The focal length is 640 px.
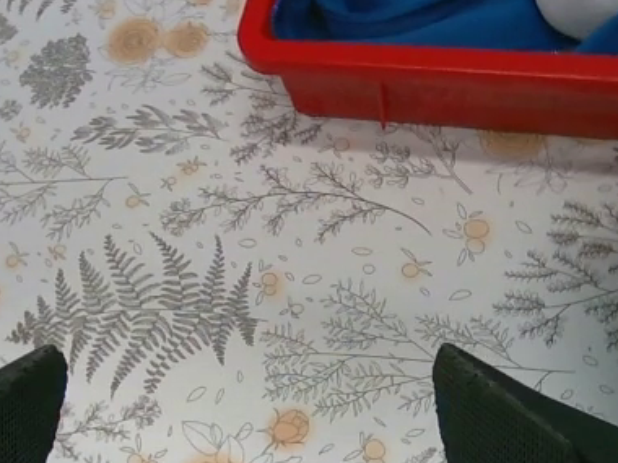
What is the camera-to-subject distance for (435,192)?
36.8 centimetres

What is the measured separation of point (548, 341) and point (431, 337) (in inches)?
2.23

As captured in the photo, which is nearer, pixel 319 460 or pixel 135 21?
pixel 319 460

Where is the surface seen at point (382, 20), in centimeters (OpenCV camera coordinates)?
(4.0, -11.5, 36.2)

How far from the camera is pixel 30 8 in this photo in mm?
482

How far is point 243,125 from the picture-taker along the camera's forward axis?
1.335ft

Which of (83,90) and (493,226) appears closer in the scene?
(493,226)

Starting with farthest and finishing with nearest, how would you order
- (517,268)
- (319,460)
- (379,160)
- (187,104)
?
(187,104) > (379,160) > (517,268) > (319,460)

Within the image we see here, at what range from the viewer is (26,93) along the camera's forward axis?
44.9 centimetres

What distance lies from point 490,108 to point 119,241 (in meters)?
0.23

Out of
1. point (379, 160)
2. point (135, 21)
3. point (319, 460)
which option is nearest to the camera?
point (319, 460)

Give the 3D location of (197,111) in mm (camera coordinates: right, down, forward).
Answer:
(-73, -78, 417)

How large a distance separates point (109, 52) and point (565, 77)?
0.30 m

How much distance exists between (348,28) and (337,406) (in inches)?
8.28

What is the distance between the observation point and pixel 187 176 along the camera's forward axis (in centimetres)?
39.9

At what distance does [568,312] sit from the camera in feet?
1.08

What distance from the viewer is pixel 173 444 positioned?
0.33 m

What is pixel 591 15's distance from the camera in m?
0.33

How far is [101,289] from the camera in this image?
0.38 metres

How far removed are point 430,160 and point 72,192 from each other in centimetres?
22.6

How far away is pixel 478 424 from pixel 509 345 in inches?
8.70

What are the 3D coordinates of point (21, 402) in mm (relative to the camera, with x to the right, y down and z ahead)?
(-54, 32, 114)

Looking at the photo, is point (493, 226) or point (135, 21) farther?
point (135, 21)
